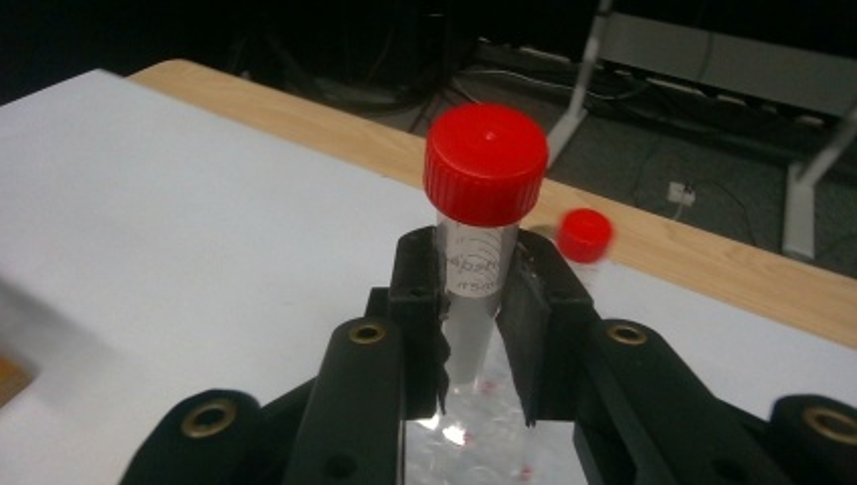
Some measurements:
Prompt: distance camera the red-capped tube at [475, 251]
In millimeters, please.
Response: 74 millimeters

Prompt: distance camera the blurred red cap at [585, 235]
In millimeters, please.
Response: 162 millimeters

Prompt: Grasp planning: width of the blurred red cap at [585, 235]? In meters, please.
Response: 0.020 meters

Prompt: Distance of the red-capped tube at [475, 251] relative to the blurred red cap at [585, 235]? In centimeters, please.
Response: 10.1 centimeters

